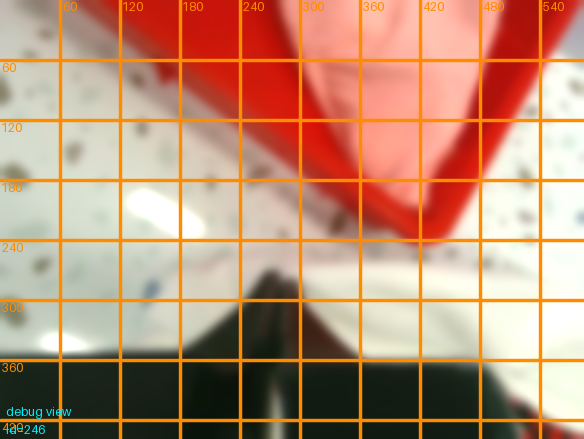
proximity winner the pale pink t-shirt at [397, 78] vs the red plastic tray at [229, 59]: pale pink t-shirt
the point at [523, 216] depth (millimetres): 329
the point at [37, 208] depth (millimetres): 252
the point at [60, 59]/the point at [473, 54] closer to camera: point at [473, 54]
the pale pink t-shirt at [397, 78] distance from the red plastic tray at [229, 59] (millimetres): 136
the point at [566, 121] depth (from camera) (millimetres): 359
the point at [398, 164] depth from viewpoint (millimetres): 249
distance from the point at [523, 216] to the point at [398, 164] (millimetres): 165
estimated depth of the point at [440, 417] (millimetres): 30
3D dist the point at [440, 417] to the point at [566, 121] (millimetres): 438
